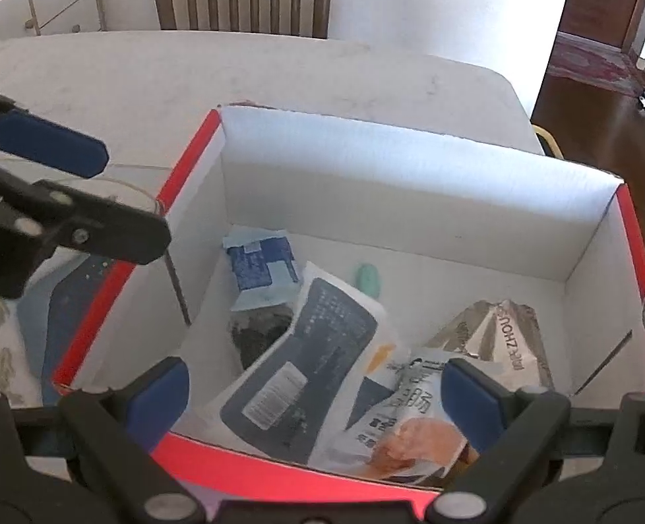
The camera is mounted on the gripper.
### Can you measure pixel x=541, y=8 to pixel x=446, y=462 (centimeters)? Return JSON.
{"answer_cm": 125.9}

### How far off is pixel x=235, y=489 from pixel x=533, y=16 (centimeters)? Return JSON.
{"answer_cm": 133.0}

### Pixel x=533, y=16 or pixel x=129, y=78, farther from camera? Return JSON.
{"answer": "pixel x=533, y=16"}

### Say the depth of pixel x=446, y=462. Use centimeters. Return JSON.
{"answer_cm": 22.0}

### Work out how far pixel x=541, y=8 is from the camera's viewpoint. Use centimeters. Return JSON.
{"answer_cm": 107.9}

